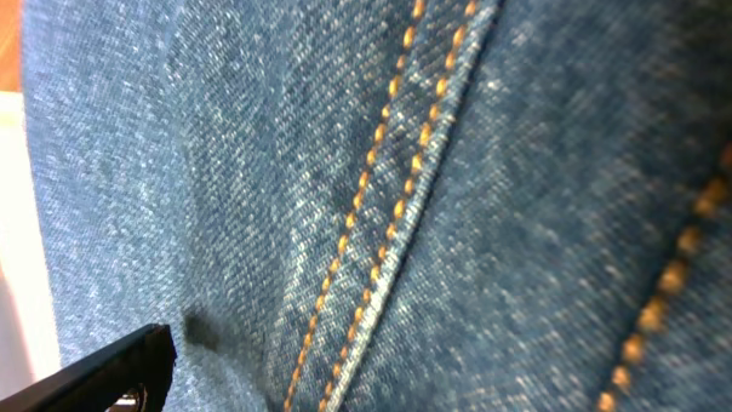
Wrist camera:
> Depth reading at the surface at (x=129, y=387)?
77 millimetres
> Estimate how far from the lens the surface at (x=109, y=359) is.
71 millimetres
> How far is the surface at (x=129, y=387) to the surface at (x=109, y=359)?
10 millimetres
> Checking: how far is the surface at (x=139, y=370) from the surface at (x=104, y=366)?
12 millimetres
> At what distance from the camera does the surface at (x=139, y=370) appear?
81 millimetres
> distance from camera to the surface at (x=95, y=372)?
67 millimetres
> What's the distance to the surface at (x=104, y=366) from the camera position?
70 millimetres
